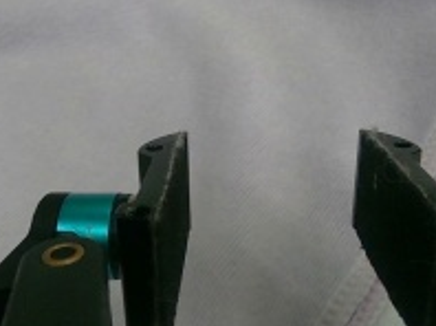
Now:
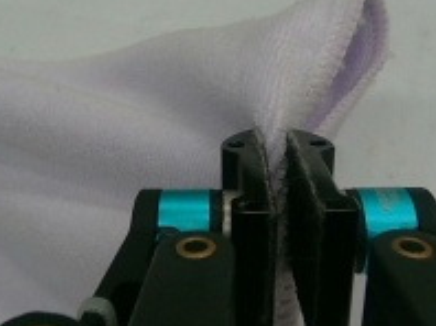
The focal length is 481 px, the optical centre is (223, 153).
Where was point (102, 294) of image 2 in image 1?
on the gripper
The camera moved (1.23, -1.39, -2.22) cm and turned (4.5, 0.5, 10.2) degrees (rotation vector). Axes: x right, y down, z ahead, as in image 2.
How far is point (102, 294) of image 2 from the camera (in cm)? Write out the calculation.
In image 1: it moves with the camera, so can't triangulate
Depth by eye ≈ 6.8 cm
